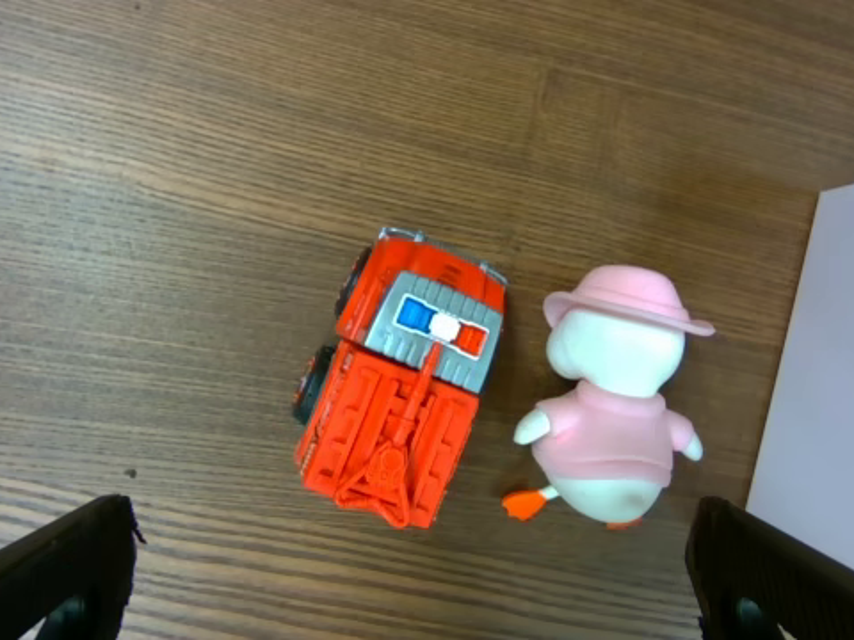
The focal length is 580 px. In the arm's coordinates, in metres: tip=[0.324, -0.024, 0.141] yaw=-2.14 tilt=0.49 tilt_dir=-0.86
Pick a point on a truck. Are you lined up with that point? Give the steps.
Truck: at (385, 406)
Where the gripper would land: (369, 431)
Error right in the picture ≈ 0.005 m
Error up in the picture ≈ 0.008 m
Picture right, in the arm's axes = (cos(yaw), sin(yaw)) = (cos(-2.14), sin(-2.14)) = (-0.539, -0.842)
Picture up, in the arm's axes = (-sin(yaw), cos(yaw)) = (0.842, -0.539)
Move = error right × picture right + error up × picture up = 0.005 × (-0.539, -0.842) + 0.008 × (0.842, -0.539) = (0.004, -0.009) m
New position = tip + move = (0.324, -0.024) + (0.004, -0.009) = (0.328, -0.033) m
Distance to move = √(0.004² + (-0.009)²) = 0.010 m
Lined up (within 0.02 m)? 0.010 < 0.02, so yes
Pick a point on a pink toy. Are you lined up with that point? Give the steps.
Pink toy: at (605, 434)
Where the gripper would land: (369, 431)
Error right in the picture ≈ 0.093 m
Error up in the picture ≈ -0.007 m
Picture right, in the arm's axes = (cos(yaw), sin(yaw)) = (cos(-2.14), sin(-2.14)) = (-0.539, -0.842)
Picture up, in the arm's axes = (-sin(yaw), cos(yaw)) = (0.842, -0.539)
Move = error right × picture right + error up × picture up = 0.093 × (-0.539, -0.842) + (-0.007) × (0.842, -0.539) = (-0.056, -0.075) m
New position = tip + move = (0.324, -0.024) + (-0.056, -0.075) = (0.268, -0.099) m
Distance to move = √((-0.056)² + (-0.075)²) = 0.094 m
Lined up (within 0.02 m)? 0.094 ≥ 0.02, so no
